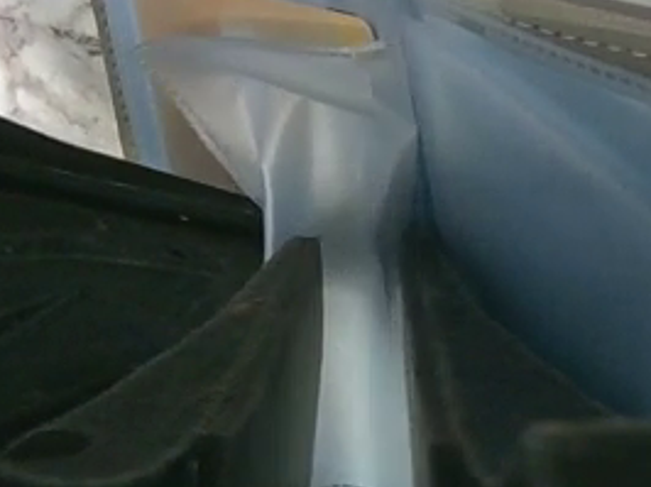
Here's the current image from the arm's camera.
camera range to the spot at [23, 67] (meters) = 0.25
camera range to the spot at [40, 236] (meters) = 0.13
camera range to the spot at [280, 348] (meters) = 0.12
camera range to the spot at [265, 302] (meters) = 0.12
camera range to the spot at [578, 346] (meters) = 0.12
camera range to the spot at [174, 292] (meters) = 0.15
